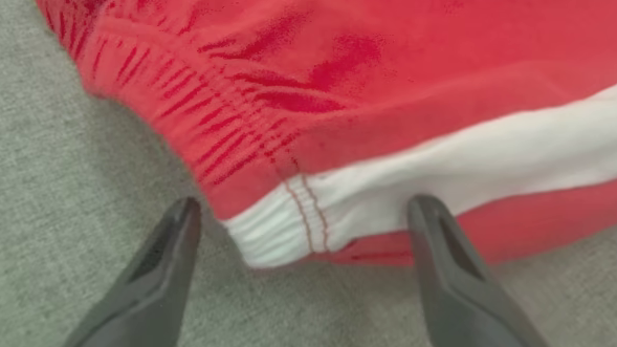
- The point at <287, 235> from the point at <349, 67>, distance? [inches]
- 1.6 inches
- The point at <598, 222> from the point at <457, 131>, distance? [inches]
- 2.2 inches
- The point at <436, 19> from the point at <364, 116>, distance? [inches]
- 1.9 inches
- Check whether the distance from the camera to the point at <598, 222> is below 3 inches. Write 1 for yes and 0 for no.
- 0
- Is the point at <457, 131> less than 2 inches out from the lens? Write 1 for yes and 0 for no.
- 0
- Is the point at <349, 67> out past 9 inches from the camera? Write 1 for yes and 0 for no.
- 0
